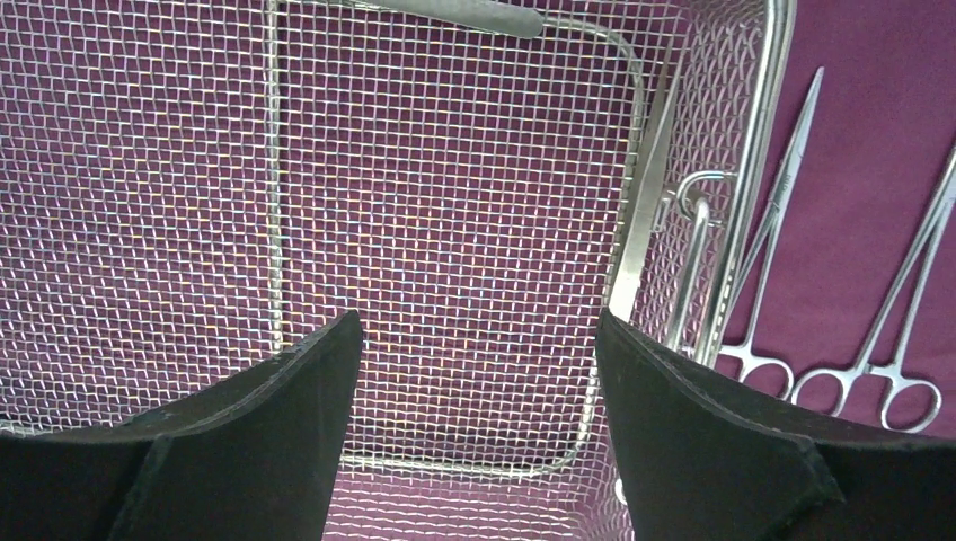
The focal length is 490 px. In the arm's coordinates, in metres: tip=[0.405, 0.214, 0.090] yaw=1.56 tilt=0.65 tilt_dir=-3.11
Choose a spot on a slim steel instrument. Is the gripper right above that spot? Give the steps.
Slim steel instrument: at (645, 215)
Spot straight below the gripper: (483, 270)
Gap right in the image: about 0.068 m
Gap up in the image: about 0.026 m
Image right, in the arm's axes = (cos(yaw), sin(yaw)) = (cos(1.56), sin(1.56)) = (0.011, 1.000)
Image up, in the arm's axes = (-sin(yaw), cos(yaw)) = (-1.000, 0.011)
Move = gap right * image right + gap up * image up = 0.068 * (0.011, 1.000) + 0.026 * (-1.000, 0.011) = (-0.025, 0.068) m
New position = tip + move = (0.405, 0.214) + (-0.025, 0.068) = (0.380, 0.282) m
Distance to move = sqrt((-0.025)^2 + 0.068^2) = 0.072 m
Lined up (within 0.02 m)? 0.072 >= 0.02, so no
